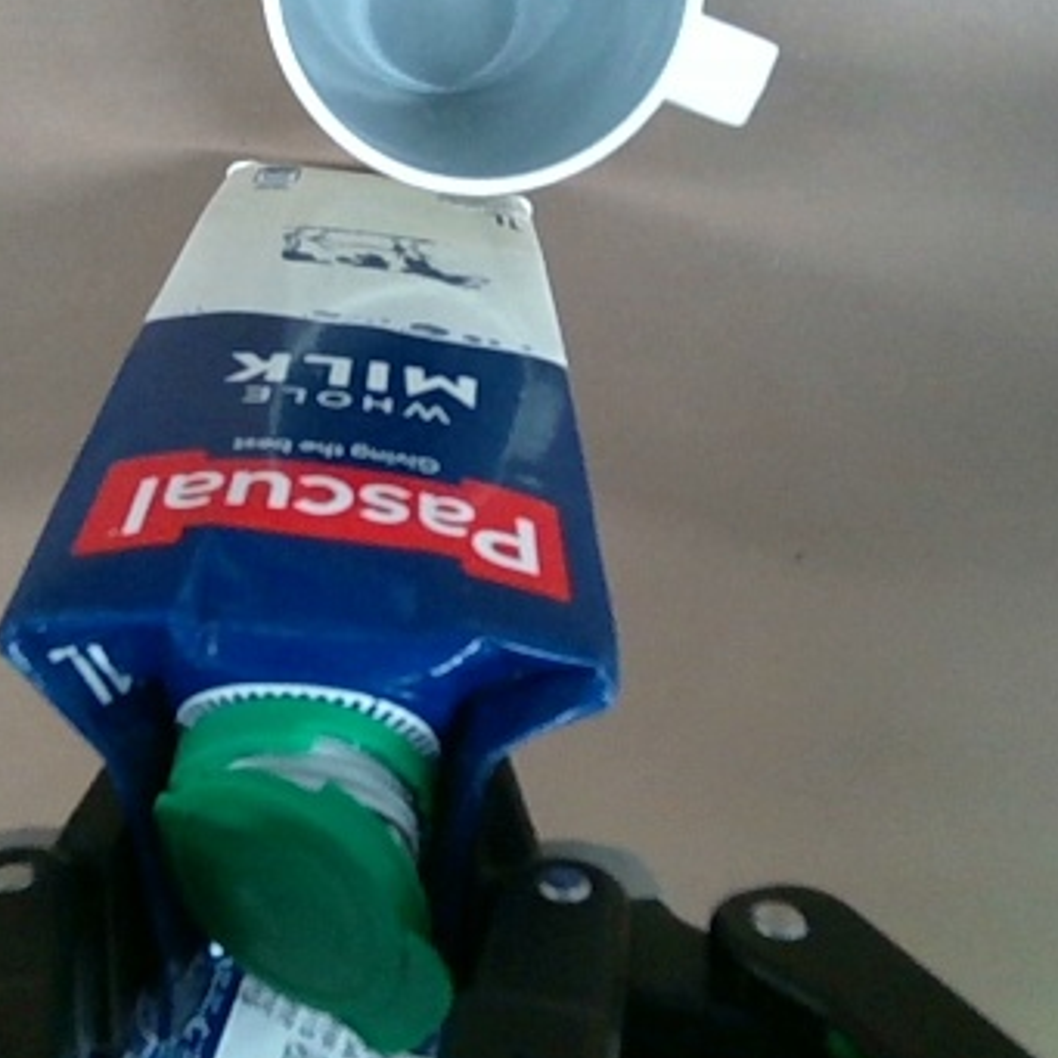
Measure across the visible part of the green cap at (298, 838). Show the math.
True span ≈ 3.2 cm
Opposite edges: (286, 695), (313, 1008)
Span in the image = √((313 − 286)² + (1008 − 695)²) = 314 px
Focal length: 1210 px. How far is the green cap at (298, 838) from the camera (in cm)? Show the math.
Depth = focal length × true span ÷ span in the image = 1210 × 3.2 ÷ 314 = 12.3 cm
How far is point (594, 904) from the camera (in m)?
0.114
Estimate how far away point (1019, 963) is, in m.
0.460
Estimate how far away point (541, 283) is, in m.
0.212
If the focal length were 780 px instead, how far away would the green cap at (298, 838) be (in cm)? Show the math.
Depth = focal length × true span ÷ span in the image = 780 × 3.2 ÷ 314 = 7.9 cm
